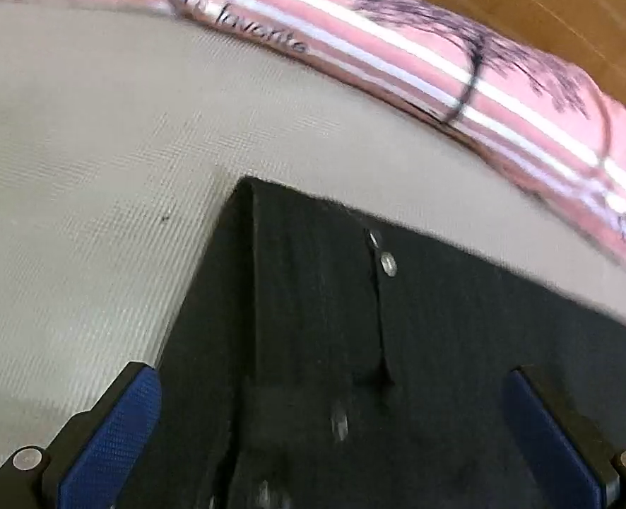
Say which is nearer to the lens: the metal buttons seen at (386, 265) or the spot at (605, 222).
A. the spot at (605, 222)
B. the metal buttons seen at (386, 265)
B
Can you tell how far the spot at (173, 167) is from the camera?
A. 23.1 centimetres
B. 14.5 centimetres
A
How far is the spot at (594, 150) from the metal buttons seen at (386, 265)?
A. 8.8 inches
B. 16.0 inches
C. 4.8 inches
A
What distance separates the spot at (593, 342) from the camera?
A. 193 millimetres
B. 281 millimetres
B
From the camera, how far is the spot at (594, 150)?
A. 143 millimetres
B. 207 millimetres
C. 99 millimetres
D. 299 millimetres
D
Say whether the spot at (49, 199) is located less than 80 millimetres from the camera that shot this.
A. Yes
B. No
B
